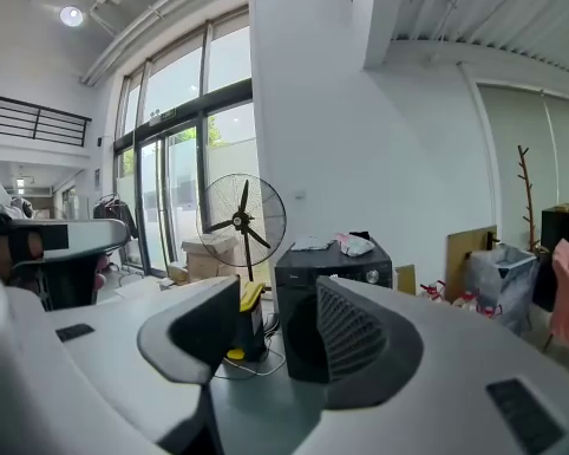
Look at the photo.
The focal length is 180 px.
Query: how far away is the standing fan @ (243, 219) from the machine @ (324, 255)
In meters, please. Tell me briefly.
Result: roughly 0.82m
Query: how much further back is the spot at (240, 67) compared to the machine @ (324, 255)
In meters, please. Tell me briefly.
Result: Around 0.86m deeper.
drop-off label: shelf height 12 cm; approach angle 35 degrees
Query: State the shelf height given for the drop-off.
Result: The shelf height is 12 cm.
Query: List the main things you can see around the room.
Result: Fan, washing machine, cardboard boxes, glass doors, bin, wooden stand
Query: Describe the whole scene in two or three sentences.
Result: A gripper with dark, ridged pads reaches into a bright, high-ceilinged room with white walls and tall windows. A fan stands near the glass doors, beside a black front-loading washing machine with some fabric on top. More items, including a lined bin and a coat-rack-like wooden stand, are over to the right.
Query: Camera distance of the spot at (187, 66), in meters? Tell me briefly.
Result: About 2.26m.
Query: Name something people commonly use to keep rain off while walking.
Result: An umbrella
